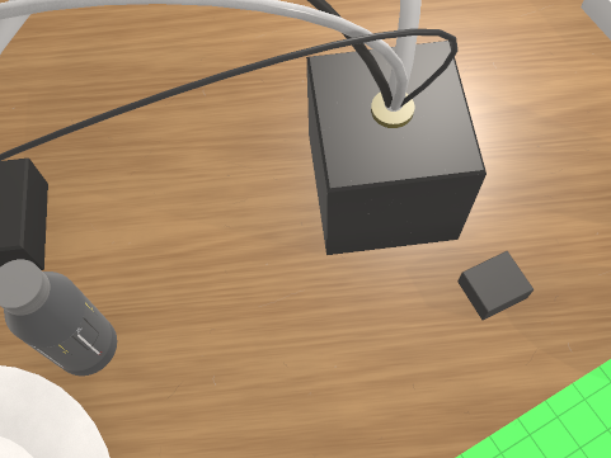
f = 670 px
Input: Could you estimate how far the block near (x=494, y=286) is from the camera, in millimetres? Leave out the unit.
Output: 488
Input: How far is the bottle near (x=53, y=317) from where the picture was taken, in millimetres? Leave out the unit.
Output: 401
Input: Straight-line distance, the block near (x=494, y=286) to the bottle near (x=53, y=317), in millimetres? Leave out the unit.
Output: 301
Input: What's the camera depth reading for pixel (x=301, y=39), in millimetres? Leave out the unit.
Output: 618
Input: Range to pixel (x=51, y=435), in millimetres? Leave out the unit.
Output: 457
